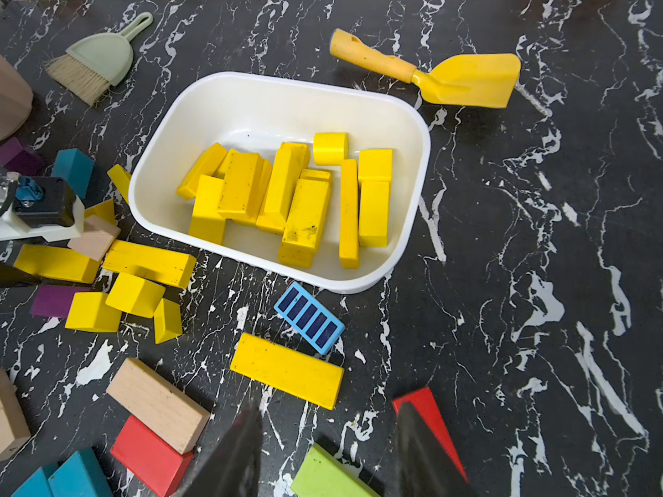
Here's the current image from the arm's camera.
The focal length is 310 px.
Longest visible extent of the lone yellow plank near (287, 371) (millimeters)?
about 90 mm

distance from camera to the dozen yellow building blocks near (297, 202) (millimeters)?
about 277 mm

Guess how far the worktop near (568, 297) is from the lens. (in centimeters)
about 24.7 cm

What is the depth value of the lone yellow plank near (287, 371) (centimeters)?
about 24.6 cm

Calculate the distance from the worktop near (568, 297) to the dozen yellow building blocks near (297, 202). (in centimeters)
about 23.6 cm

